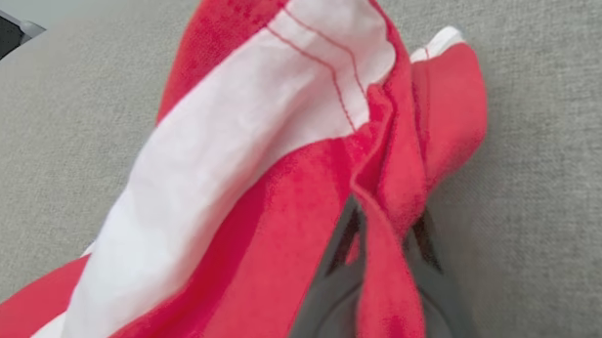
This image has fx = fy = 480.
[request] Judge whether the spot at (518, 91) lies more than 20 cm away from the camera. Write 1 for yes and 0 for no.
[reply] 0
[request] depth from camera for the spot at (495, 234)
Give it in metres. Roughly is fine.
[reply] 0.12
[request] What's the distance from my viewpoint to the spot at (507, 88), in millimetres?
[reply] 139
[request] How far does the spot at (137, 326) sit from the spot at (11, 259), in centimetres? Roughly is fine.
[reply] 20
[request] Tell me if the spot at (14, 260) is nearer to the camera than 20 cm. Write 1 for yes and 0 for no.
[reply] 0
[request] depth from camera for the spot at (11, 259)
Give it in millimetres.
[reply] 310
